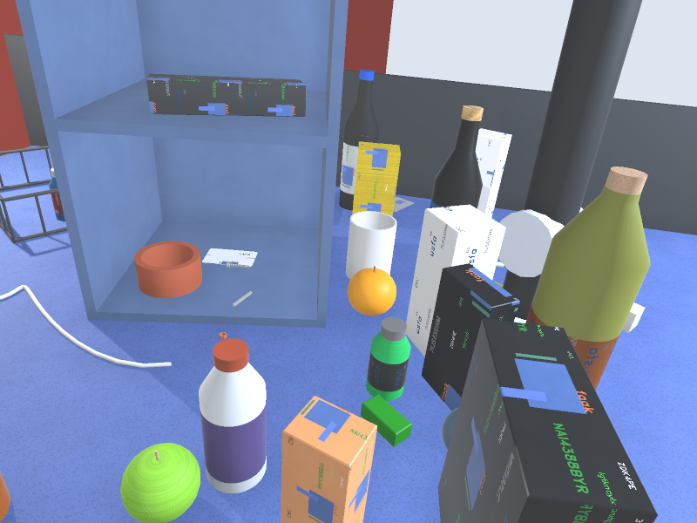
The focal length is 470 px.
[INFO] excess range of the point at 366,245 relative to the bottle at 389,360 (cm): 23.1
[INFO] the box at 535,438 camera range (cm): 27.5
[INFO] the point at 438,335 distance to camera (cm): 57.6
